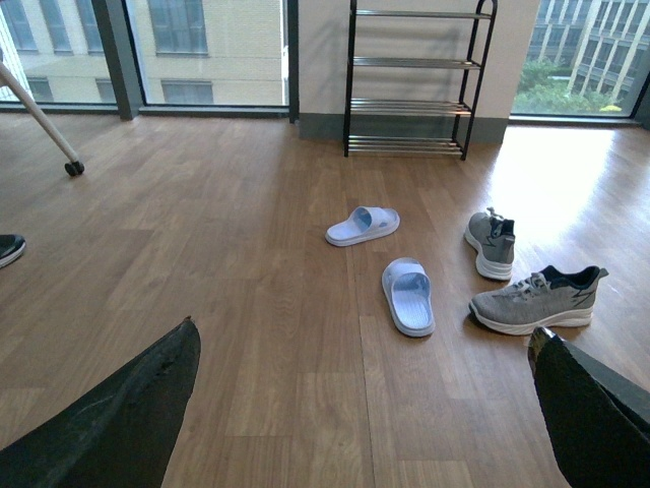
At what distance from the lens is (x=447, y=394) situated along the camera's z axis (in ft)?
2.264

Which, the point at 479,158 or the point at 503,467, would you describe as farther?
the point at 479,158

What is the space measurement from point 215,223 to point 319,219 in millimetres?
306

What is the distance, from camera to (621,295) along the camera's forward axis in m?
0.928

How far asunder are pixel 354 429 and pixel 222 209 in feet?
2.750

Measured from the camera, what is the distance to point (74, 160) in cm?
153.2

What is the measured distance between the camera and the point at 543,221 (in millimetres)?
1231

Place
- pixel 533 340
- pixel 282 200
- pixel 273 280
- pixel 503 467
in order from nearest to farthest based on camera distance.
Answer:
pixel 533 340 < pixel 503 467 < pixel 273 280 < pixel 282 200

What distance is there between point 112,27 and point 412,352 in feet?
6.597

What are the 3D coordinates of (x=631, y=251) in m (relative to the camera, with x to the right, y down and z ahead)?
(0.836, 0.005, 1.094)

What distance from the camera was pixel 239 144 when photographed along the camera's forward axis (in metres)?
1.812

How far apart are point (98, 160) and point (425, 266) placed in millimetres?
1400

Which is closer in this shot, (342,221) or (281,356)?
(281,356)

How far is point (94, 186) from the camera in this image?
1418 mm

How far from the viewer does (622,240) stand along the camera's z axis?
1.146m

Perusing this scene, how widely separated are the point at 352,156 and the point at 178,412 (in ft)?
5.483

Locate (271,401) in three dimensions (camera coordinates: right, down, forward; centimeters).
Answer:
(-8.8, 25.2, 67.4)

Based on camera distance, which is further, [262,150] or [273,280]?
[262,150]

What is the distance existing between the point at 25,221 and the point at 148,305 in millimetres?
640

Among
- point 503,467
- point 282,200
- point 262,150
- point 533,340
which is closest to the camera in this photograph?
point 533,340

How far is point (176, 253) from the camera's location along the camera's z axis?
1049 millimetres

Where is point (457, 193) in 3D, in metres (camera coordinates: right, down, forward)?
(0.460, -0.194, 1.398)

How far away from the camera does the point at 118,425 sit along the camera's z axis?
6.9 cm
